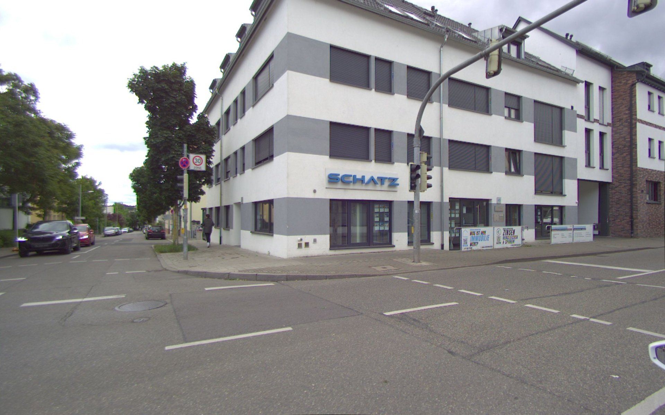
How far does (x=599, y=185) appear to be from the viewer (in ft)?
75.3

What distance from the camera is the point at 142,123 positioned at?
1699 cm

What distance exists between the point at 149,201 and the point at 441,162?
42.6 m

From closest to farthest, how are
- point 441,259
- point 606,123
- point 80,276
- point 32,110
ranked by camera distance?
point 80,276, point 441,259, point 606,123, point 32,110

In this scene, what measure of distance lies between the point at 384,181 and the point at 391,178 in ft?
0.92

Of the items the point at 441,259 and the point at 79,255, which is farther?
the point at 79,255

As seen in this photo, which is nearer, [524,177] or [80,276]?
[80,276]

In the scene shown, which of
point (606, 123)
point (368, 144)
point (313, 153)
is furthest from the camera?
point (606, 123)

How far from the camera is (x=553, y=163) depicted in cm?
1982

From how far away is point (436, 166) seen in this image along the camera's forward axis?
15153mm

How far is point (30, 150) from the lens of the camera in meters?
22.1

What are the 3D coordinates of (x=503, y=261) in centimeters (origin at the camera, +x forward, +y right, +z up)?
(1097, 542, -160)

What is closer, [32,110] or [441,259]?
[441,259]

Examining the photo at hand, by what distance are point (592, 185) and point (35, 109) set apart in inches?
1548

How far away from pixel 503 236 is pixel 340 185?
8135mm

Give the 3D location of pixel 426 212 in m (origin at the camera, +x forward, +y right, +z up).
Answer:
(15.06, 4.03, -0.12)

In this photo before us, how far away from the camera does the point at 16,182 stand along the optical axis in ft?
88.0

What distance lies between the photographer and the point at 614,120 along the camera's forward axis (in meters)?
22.5

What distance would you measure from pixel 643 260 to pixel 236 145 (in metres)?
17.3

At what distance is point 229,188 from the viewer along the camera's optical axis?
18.9m

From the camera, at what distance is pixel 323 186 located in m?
12.4

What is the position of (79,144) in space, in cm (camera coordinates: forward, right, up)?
(4015, -3011, 738)

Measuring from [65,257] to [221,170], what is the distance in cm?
932
